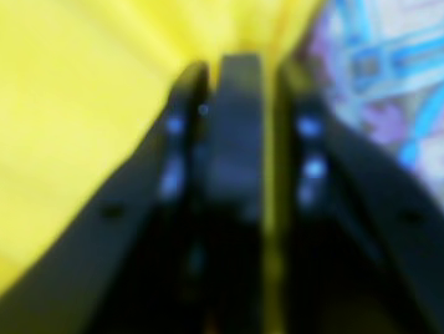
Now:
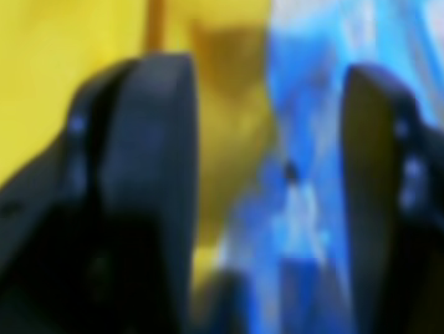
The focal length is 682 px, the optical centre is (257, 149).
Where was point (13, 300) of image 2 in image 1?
on the gripper
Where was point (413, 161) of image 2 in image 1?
on the gripper
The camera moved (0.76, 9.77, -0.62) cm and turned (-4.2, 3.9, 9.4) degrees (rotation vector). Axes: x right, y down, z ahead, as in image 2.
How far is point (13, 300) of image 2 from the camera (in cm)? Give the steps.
Match in image 1: it moves with the camera, so can't triangulate
Estimated depth ~ 7.3 cm
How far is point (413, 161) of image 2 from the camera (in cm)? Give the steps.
Match in image 1: it moves with the camera, so can't triangulate
Estimated depth ~ 8.7 cm
